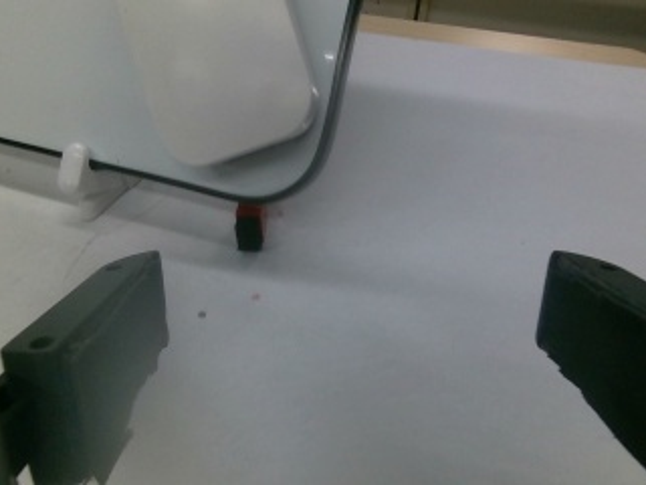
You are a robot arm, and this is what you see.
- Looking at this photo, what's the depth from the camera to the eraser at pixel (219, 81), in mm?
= 153
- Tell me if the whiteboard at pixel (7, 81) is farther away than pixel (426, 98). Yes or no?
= No
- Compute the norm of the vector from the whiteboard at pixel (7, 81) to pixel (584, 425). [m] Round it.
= 0.28
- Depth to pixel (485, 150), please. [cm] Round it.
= 25
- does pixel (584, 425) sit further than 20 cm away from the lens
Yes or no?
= No
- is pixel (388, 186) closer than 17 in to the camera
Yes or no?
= Yes
